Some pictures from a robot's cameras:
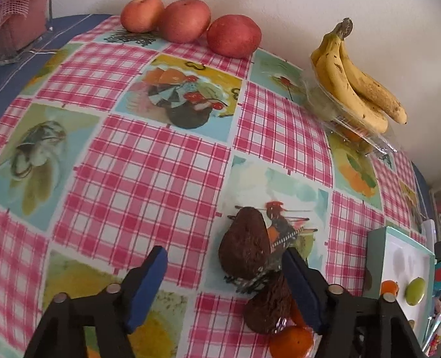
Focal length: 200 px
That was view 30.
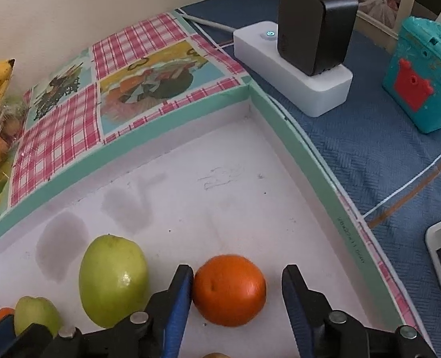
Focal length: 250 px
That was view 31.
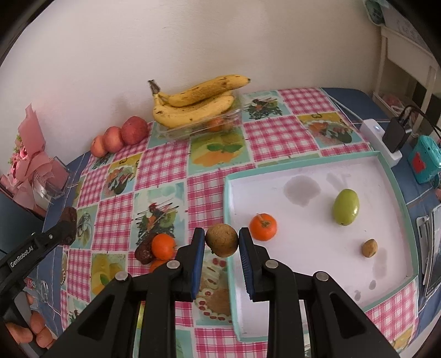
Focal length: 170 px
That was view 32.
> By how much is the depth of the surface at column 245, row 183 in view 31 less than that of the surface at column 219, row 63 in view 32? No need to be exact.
18 cm
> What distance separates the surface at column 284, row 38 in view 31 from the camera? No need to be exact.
16 cm
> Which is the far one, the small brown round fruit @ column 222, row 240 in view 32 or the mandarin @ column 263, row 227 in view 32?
The mandarin
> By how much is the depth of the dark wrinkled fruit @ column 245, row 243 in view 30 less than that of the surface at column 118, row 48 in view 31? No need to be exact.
16 cm
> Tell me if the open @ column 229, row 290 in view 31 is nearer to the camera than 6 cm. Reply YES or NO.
NO
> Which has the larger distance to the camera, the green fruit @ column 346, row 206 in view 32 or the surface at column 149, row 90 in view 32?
The surface at column 149, row 90 in view 32
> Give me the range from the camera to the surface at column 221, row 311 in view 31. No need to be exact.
10 cm
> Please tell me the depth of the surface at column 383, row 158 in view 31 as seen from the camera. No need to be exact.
15 cm
